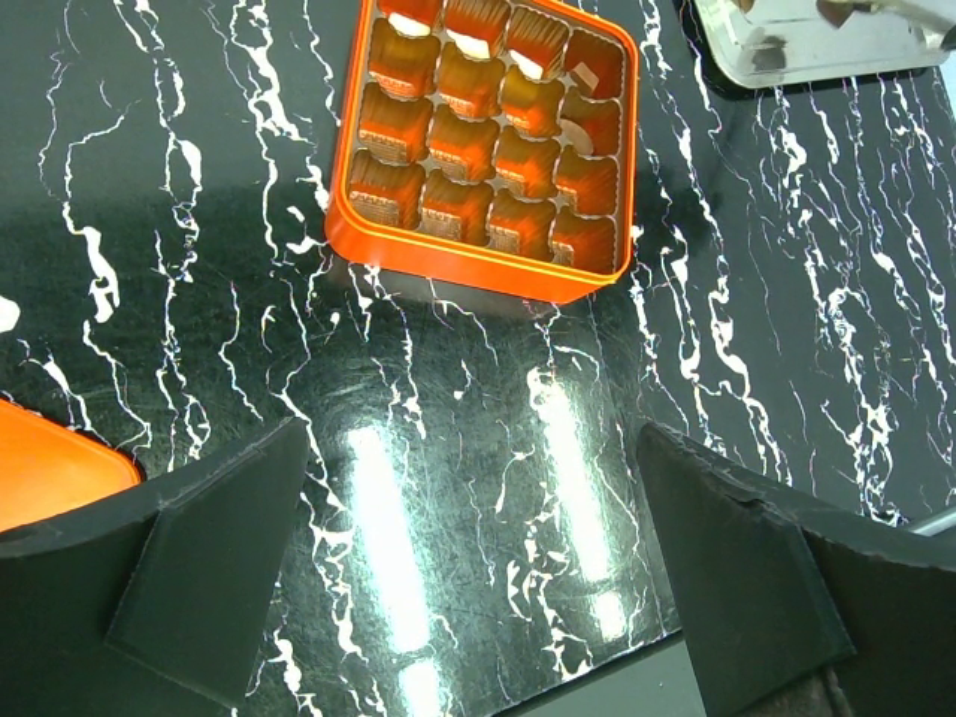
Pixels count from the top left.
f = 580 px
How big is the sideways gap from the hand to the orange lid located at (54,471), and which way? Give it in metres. 0.209 to the left
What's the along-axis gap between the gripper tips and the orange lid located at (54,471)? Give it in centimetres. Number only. 6.1
